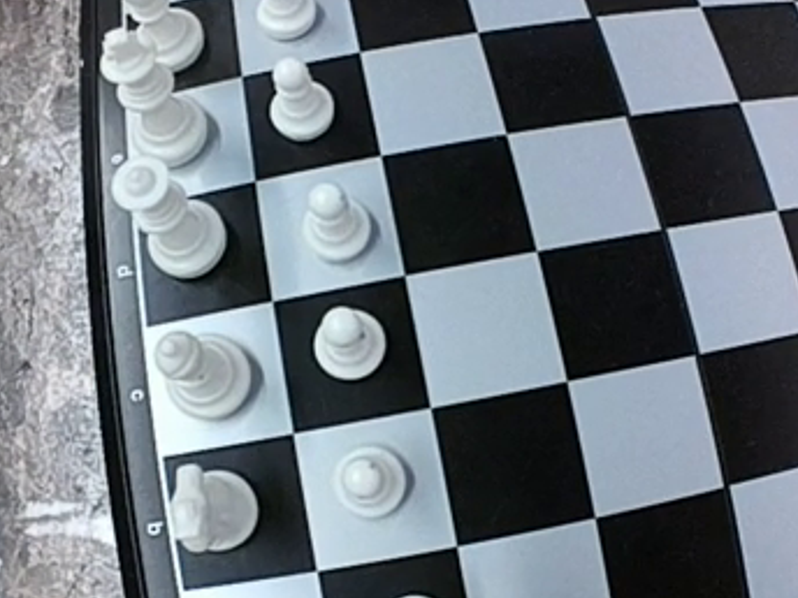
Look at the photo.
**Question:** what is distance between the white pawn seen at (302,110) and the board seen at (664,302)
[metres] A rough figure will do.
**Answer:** I get 0.10 m.

